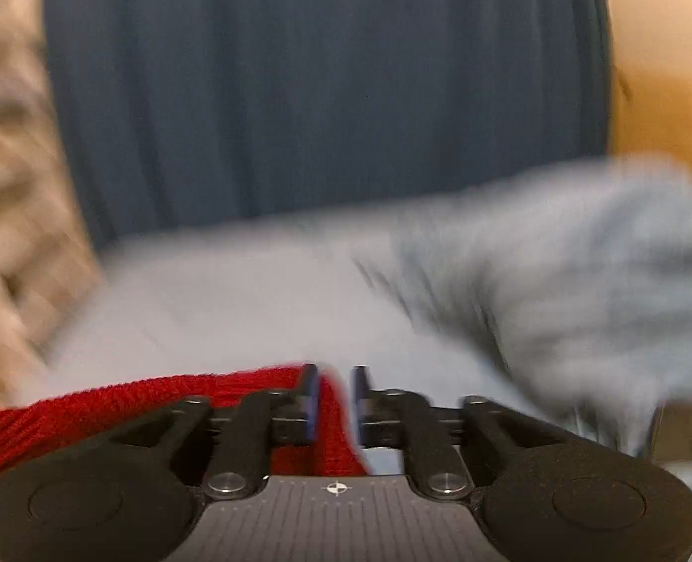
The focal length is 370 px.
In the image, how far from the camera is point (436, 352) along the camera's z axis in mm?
641

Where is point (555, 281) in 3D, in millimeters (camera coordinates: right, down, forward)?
(261, 0, 415)

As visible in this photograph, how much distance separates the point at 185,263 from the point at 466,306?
0.82 metres

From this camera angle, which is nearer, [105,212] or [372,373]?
[372,373]

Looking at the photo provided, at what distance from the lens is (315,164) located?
112.2 centimetres

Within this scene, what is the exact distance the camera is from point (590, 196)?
16.48 inches

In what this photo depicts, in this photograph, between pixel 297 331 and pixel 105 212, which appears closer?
pixel 297 331

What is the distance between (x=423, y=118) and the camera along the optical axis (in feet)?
3.57

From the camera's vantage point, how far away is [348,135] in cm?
109.0

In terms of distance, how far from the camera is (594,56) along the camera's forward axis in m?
1.03

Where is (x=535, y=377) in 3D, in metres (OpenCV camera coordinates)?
(0.245, 0.124, 0.427)

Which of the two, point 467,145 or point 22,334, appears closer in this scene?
point 22,334

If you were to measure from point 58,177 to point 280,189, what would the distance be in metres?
0.80

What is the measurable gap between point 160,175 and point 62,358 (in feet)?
2.15

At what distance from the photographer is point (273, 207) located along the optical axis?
1.18 meters

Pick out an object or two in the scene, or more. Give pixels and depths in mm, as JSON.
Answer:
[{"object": "rumpled blue-grey blanket", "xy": [590, 277], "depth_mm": 388}, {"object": "dark blue curtain", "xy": [317, 93], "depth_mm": 1014}]

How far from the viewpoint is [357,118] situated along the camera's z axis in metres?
1.07

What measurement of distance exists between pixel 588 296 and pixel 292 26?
103.6cm
